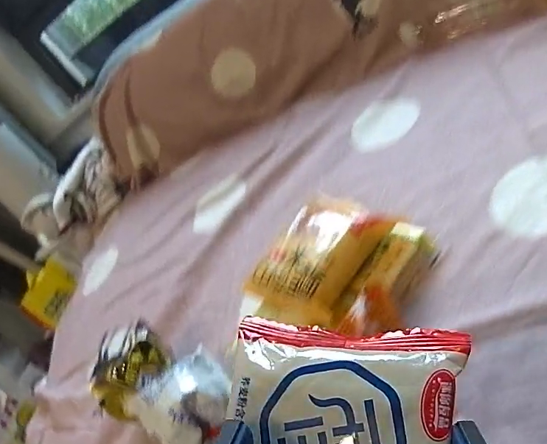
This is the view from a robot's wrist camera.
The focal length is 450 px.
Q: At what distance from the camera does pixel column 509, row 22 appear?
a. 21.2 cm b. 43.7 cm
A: b.
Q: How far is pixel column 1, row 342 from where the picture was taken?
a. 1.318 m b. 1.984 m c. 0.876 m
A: b.
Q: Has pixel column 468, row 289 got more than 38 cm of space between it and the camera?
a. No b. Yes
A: a.
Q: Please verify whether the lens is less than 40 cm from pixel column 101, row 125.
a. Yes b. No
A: b.
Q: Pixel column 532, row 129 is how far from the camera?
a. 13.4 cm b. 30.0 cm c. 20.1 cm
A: b.
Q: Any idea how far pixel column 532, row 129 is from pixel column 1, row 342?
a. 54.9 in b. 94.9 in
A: b.
